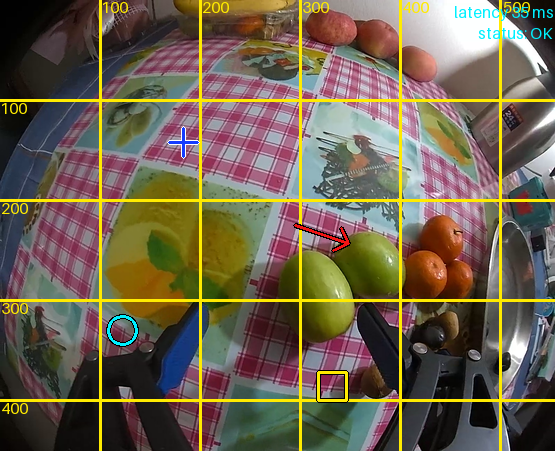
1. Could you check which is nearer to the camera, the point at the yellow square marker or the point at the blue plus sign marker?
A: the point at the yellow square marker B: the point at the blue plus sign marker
A
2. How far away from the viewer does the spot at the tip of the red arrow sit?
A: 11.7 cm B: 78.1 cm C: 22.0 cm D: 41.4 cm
A
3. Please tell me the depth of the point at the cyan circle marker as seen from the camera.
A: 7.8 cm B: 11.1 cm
B
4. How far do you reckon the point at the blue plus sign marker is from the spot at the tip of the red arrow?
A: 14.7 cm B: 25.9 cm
A
